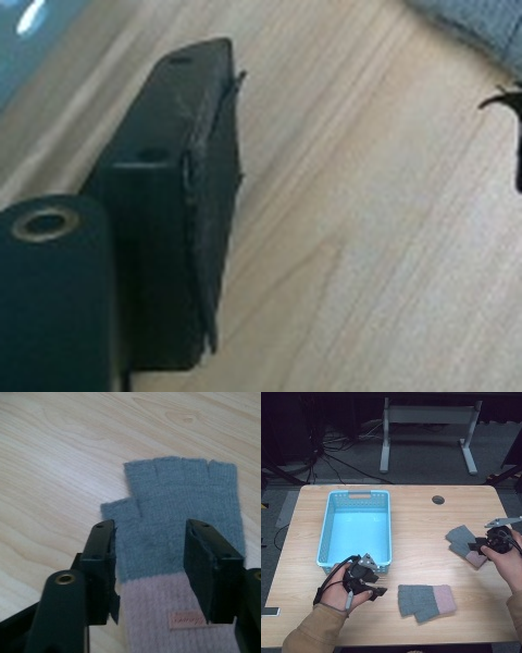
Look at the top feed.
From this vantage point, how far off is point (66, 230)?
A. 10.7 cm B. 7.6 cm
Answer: B. 7.6 cm
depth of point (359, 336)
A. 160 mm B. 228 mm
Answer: A. 160 mm
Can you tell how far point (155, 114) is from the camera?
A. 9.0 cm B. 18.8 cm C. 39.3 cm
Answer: A. 9.0 cm
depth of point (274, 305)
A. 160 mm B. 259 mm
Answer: A. 160 mm
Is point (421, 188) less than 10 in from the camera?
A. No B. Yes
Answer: B. Yes
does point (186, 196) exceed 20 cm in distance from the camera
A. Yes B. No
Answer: B. No
